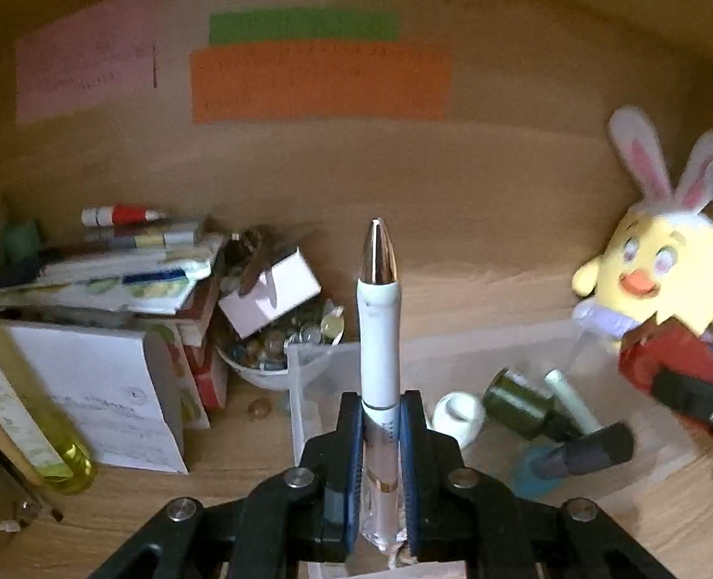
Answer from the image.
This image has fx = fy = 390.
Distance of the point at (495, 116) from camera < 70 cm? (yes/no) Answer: Yes
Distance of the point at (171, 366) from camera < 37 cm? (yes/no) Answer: Yes
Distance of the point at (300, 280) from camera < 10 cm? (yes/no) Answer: No
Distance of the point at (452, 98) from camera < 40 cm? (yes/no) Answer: Yes
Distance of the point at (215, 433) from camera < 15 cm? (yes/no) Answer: No
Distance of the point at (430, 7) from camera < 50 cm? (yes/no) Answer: Yes
